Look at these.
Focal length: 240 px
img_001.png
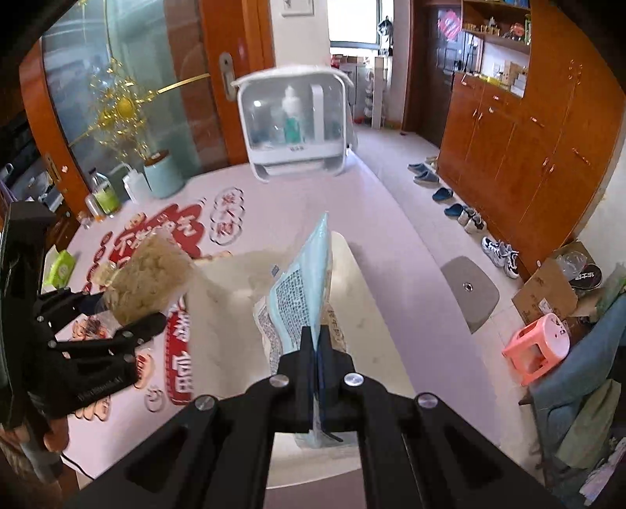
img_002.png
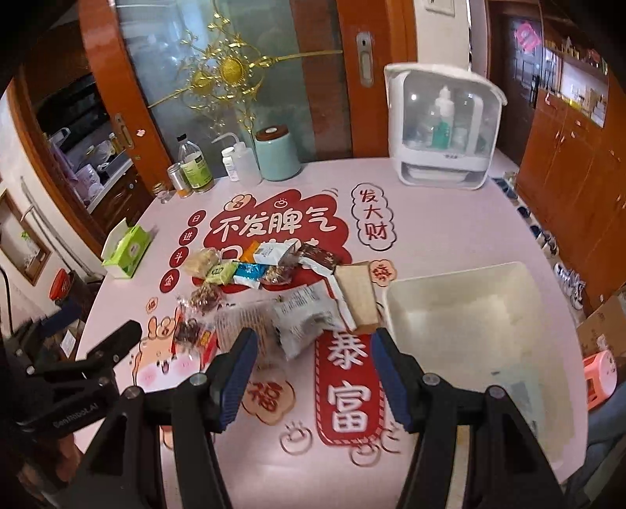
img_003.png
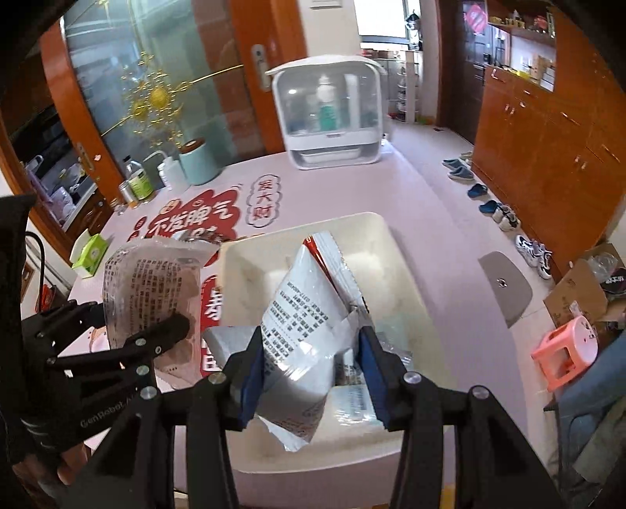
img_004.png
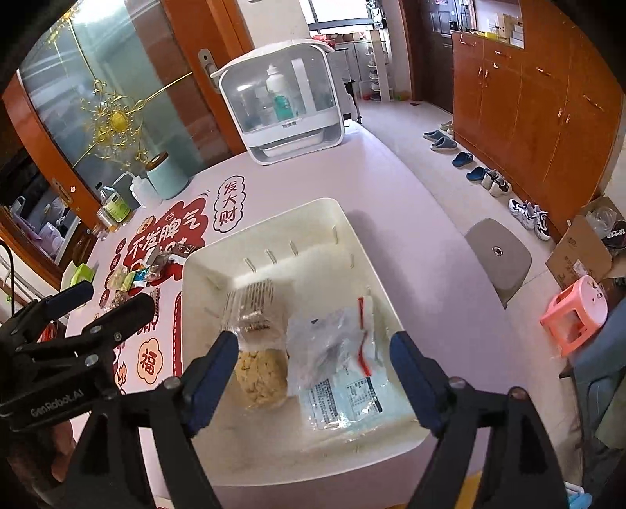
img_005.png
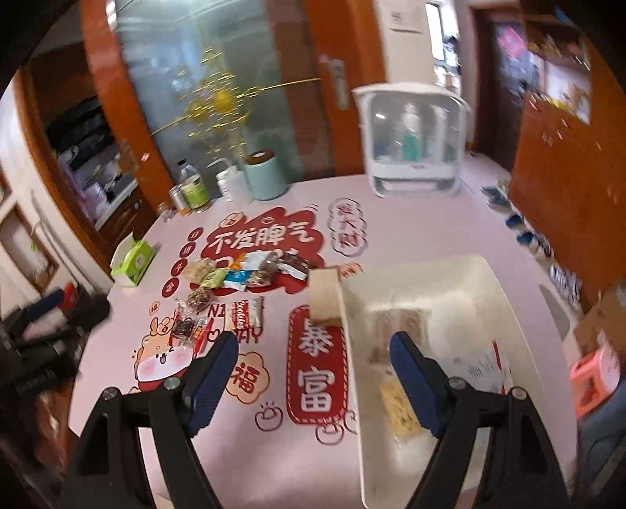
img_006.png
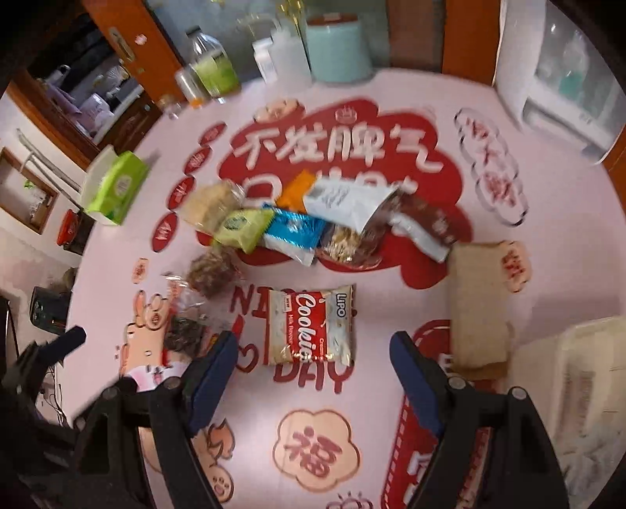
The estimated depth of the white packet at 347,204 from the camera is 185 mm.
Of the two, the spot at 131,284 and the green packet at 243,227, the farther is the spot at 131,284.
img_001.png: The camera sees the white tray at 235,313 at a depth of 382 mm.
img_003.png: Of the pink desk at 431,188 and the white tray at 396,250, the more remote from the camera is the pink desk.
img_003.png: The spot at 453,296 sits 338 mm from the camera.
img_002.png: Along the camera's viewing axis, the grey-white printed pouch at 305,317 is 308 mm out.
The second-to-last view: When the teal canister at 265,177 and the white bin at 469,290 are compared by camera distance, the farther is the teal canister.
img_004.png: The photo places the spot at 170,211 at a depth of 605 mm.
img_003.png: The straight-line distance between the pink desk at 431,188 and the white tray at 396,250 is 315 mm.
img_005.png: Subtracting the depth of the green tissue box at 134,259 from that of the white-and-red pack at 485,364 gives -332 mm.
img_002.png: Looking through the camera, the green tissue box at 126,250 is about 469 mm away.
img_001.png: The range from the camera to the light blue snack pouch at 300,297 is 135 mm.
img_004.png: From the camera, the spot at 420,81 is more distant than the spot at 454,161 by 615 mm.
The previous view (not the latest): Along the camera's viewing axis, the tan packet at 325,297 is 419 mm out.
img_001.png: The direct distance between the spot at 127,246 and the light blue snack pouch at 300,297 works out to 631 mm.
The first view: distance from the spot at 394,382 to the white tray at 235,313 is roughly 270 mm
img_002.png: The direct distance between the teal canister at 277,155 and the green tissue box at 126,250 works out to 461 mm.
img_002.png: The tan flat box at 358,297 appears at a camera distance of 362 mm.
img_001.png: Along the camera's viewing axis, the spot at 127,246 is 509 mm out.
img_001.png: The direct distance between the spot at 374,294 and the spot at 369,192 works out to 298 mm.
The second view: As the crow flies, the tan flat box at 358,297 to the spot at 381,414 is 177 mm.
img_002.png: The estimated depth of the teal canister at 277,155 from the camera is 556 mm.
